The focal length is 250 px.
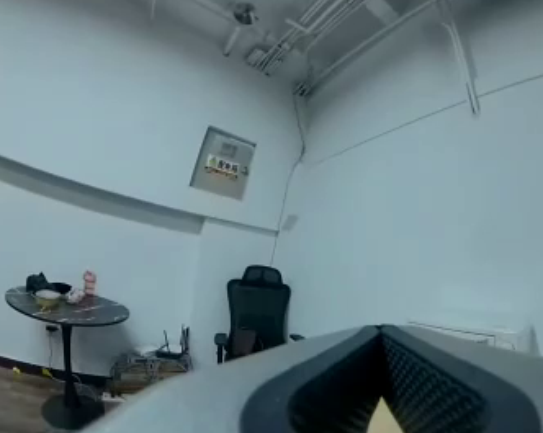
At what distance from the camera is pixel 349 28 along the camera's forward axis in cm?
184.6

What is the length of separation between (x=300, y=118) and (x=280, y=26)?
3.123 ft

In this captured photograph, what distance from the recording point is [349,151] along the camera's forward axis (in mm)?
1840

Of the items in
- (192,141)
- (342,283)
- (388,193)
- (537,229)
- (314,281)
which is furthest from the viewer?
(192,141)

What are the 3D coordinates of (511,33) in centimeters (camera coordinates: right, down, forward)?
(122.6, -109.3, 73.6)

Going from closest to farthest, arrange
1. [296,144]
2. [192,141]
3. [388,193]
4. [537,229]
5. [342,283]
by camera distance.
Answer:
[537,229], [388,193], [342,283], [192,141], [296,144]

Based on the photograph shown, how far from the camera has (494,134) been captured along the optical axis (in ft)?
2.62

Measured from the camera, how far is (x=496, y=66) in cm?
81.8

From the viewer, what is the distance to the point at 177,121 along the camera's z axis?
2.15 meters

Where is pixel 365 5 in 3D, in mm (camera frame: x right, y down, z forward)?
(614, -1767, 1569)

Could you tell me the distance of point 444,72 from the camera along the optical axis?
1133mm

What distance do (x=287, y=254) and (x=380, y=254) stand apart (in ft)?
3.66

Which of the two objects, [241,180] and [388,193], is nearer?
[388,193]

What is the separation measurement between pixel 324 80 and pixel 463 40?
5.052ft

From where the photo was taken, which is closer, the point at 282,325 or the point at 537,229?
the point at 537,229

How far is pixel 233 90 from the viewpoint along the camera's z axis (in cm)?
236.9

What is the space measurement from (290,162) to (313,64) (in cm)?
104.6

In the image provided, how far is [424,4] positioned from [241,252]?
249.9 centimetres

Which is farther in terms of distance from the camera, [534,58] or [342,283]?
[342,283]

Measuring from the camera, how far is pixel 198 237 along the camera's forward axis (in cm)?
219.3

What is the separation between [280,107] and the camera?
2550 mm

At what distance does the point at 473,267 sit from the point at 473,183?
40.4cm

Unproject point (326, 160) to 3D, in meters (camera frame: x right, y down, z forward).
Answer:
(0.457, -0.489, 2.103)
